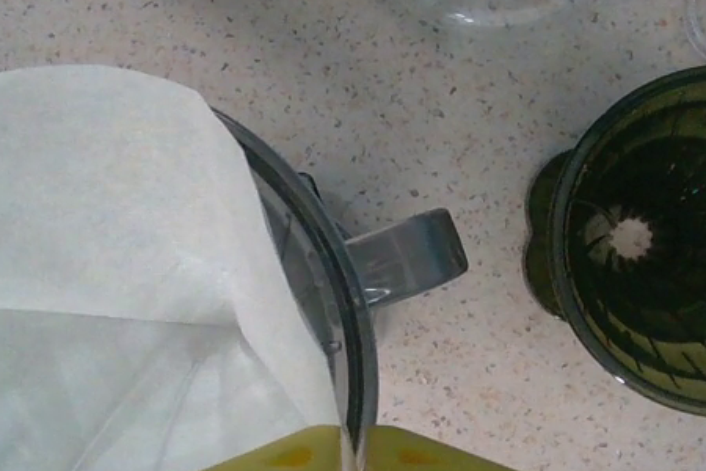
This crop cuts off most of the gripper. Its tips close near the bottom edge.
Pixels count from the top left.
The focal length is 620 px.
Question: For the fingers to point straight at the white paper filter at 61,190, how much horizontal and vertical travel is needed?
Answer: About 5.5 centimetres left and 2.7 centimetres up.

Question: Approach-axis distance from fingertips to the white paper filter at 61,190, please.
Answer: That'd be 3.9 centimetres.

